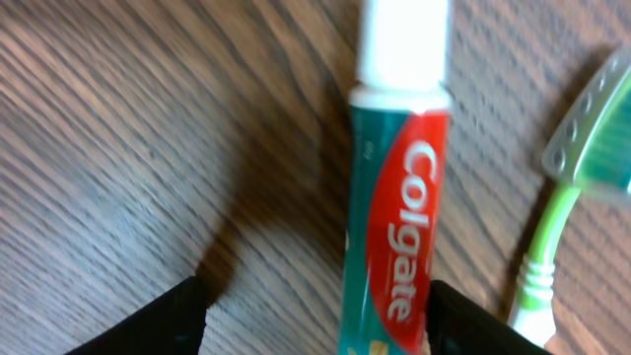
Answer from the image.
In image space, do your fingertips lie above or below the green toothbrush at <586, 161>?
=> below
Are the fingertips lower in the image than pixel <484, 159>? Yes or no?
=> yes
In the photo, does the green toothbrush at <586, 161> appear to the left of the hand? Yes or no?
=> no
